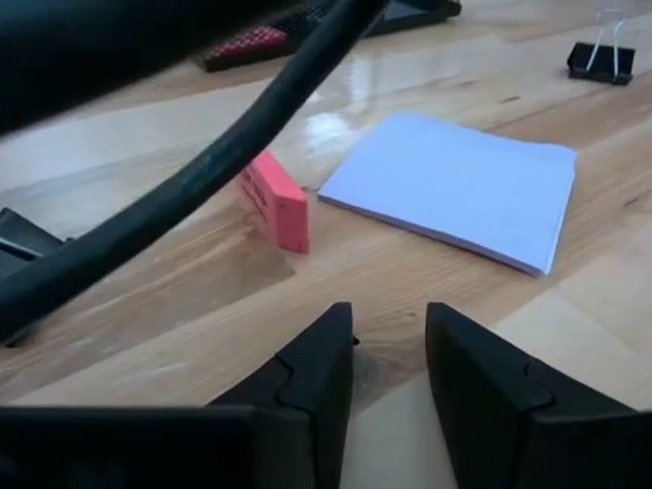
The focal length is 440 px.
| point x=444, y=41 compared to point x=321, y=436, nearer | Point x=321, y=436. |
| real distance point x=220, y=215 to point x=549, y=290 | 3.8 inches. |
| point x=429, y=40 depth (from camera) | 10.3 inches. |
| camera-to-point x=393, y=144 distance | 6.4 inches. |
| point x=220, y=215 depth estimate | 5.2 inches. |
| depth to point x=549, y=290 | 4.6 inches. |
| depth to point x=0, y=188 | 5.5 inches. |
